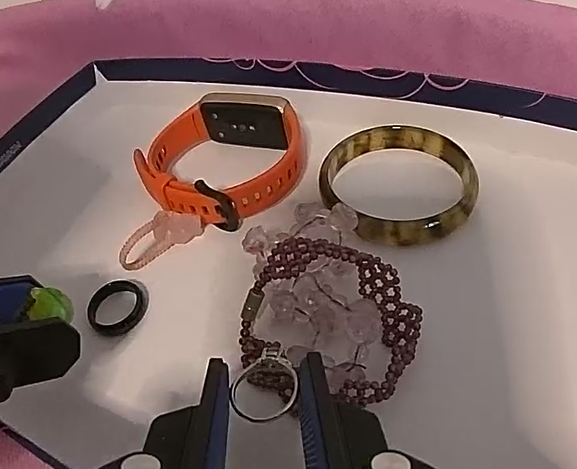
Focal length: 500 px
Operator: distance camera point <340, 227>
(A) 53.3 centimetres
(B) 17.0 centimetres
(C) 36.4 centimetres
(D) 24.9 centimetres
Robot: B
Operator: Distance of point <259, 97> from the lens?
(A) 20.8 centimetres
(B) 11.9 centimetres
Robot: A
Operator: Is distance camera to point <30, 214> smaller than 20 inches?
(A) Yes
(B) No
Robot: A
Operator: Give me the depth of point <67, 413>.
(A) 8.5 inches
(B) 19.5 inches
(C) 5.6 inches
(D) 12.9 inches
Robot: C
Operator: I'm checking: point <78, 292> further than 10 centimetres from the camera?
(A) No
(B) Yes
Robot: B
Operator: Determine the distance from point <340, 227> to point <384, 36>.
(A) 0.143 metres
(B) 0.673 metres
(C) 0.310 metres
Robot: A
